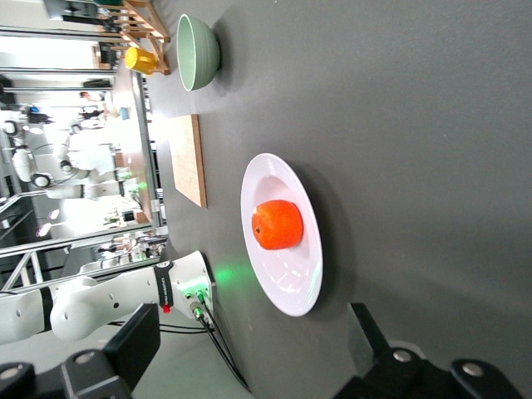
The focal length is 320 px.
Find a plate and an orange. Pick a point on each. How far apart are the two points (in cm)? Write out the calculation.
Plate: pixel (288, 273), depth ≈ 44.0 cm
Orange: pixel (276, 219), depth ≈ 39.2 cm
Difference in the image plane ≈ 7.9 cm
Depth difference = 44.0 − 39.2 = 4.8 cm
Straight-line distance = √(difference in the image plane² + depth difference²) = √(7.9² + 4.8²) = 9.2 cm
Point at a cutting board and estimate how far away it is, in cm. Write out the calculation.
Position in the image: (181, 129)
Edges: (180, 116), (188, 197)
Size in the image = √((188 − 180)² + (197 − 116)²) = 81 px
Real size ≈ 22.4 cm
Distance = focal length × real size ÷ size in the image = 320 × 22.4 ÷ 81 = 88.5 cm
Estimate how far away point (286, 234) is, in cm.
39.5
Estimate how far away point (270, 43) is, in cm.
42.4
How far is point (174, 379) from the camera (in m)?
0.79
